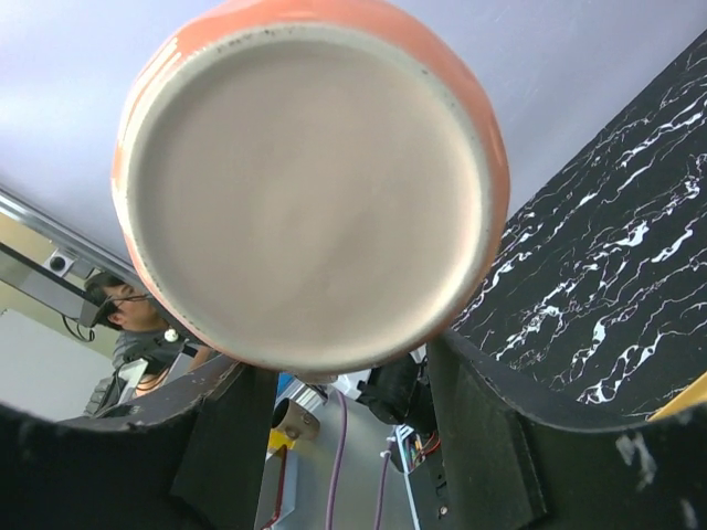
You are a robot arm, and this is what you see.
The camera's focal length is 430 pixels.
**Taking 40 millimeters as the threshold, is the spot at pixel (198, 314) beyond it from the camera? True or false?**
true

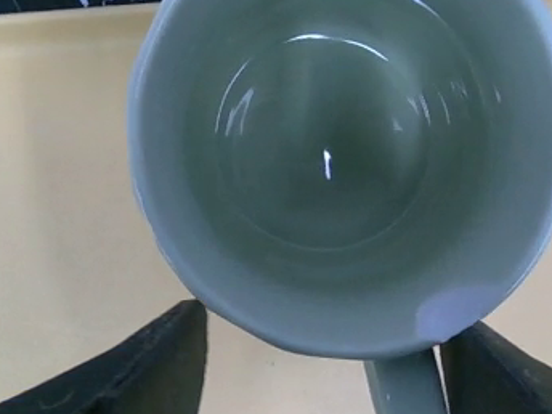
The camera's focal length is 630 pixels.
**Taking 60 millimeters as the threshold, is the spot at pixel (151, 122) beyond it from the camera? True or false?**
true

